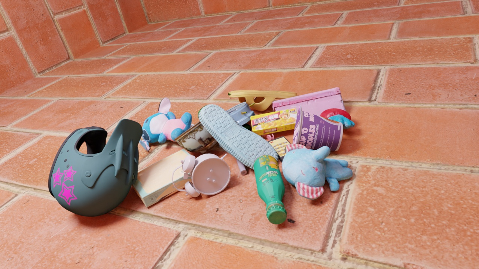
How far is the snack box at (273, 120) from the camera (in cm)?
111.4
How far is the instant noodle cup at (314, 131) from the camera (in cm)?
97.8
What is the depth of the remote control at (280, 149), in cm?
102.9
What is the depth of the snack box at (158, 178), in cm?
101.1
